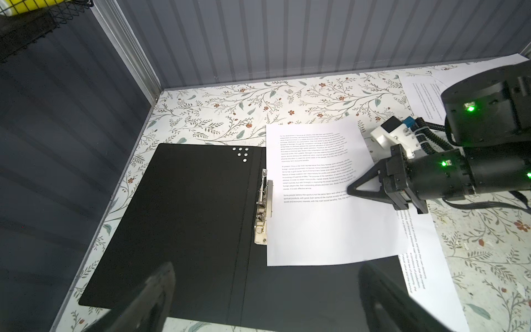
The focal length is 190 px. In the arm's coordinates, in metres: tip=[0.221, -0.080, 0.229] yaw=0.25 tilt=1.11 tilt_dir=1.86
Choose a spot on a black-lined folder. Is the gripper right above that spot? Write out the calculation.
Black-lined folder: pixel (187, 223)
Going straight down, the gripper lands at: (276, 300)
Gap right in the picture ≈ -0.160 m
Gap up in the picture ≈ 0.113 m
Picture right, in the arm's axes = (cos(yaw), sin(yaw)) = (cos(0.25), sin(0.25)) = (0.969, 0.247)
Picture up, in the arm's axes = (-sin(yaw), cos(yaw)) = (-0.247, 0.969)
Move = gap right × picture right + gap up × picture up = -0.160 × (0.969, 0.247) + 0.113 × (-0.247, 0.969) = (-0.183, 0.070) m
Goal = tip + move = (0.221, -0.080) + (-0.183, 0.070) = (0.038, -0.010) m
Length of the move = √((-0.183)² + 0.070²) = 0.196 m
Lined up (within 0.02 m)? 0.196 ≥ 0.02, so no
